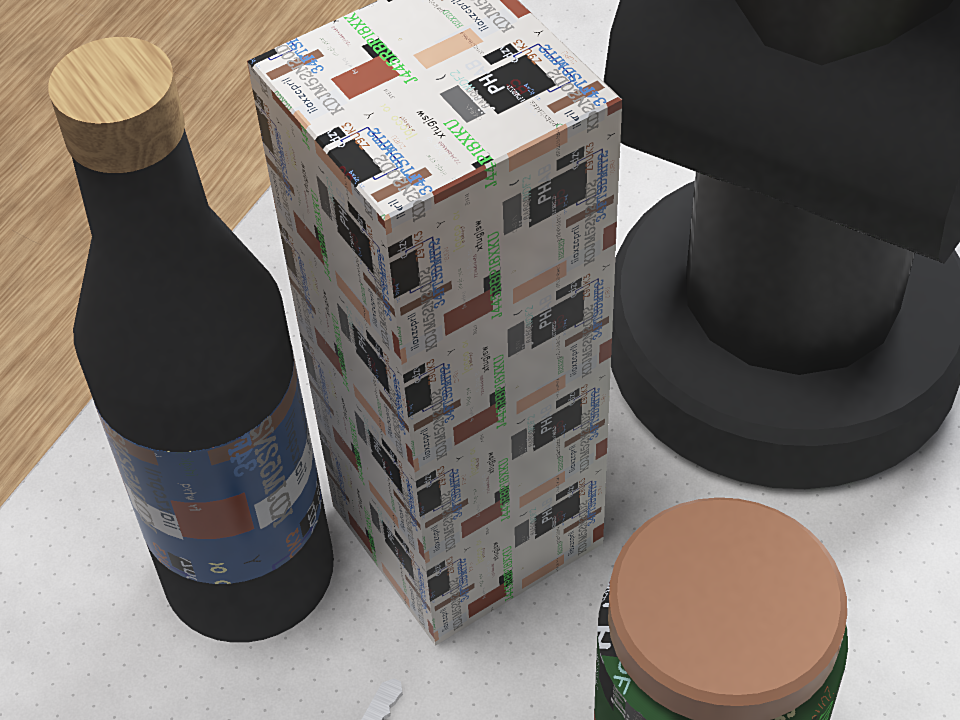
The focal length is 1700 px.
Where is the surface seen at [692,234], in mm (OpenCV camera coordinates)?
(74, -44, 593)

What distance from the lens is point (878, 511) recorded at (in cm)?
59.8

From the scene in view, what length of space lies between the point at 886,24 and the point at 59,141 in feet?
4.312

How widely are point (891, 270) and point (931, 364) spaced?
48mm

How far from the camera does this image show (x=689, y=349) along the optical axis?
0.601 metres

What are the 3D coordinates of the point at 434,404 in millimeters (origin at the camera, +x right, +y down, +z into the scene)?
(-13, 12, 469)

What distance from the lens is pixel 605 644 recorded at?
44.6 centimetres

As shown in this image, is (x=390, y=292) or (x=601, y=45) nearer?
(x=390, y=292)

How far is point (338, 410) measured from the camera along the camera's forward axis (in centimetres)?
53.1

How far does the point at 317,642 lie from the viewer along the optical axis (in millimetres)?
575

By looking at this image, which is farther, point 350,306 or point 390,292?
point 350,306

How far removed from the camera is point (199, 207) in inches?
17.36

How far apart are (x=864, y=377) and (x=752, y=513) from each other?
160 millimetres

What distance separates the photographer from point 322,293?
1.580 ft

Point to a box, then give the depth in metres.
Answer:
(451,287), 0.436 metres

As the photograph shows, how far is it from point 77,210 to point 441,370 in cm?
121.3

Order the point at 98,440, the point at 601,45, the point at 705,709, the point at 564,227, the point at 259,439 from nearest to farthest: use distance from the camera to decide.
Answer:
the point at 705,709 < the point at 564,227 < the point at 259,439 < the point at 98,440 < the point at 601,45

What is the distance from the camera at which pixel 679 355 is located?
1.966ft
